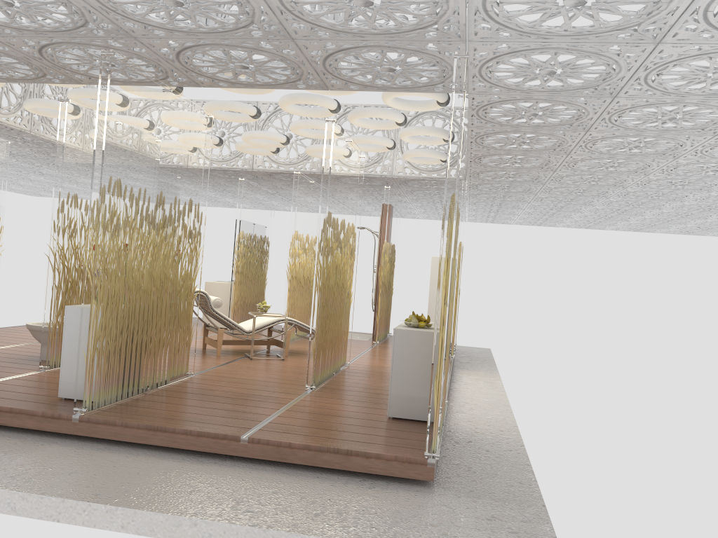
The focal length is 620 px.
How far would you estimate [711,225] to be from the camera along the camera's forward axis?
1398 centimetres

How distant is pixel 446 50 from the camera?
4456 mm

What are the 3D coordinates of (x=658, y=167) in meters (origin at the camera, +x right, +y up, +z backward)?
(3.86, 1.31, -8.02)

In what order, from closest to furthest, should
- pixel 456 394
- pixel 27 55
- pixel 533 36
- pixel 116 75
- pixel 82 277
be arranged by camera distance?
pixel 533 36
pixel 116 75
pixel 27 55
pixel 82 277
pixel 456 394

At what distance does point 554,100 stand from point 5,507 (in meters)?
5.03

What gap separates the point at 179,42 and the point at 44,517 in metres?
3.36

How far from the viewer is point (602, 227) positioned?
52.8ft

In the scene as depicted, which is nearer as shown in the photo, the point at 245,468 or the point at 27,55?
the point at 245,468

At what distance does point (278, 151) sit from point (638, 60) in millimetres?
6606

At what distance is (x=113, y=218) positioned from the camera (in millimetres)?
4591

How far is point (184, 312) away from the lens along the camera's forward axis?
231 inches

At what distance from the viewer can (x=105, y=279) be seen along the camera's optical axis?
4.54 m

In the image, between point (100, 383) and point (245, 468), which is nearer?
point (245, 468)

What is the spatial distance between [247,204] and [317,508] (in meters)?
7.99

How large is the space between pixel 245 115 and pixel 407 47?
13.2ft

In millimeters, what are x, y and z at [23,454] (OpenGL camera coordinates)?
(-2138, -1186, -3962)

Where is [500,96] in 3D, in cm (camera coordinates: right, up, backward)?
(124, 152, -546)

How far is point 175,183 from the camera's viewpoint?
5.50 meters

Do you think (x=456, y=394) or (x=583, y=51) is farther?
(x=456, y=394)

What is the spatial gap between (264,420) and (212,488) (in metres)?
1.04

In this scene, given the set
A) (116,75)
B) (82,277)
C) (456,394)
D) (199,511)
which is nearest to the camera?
(199,511)

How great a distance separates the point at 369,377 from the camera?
688cm

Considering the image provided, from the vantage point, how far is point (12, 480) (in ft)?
11.5
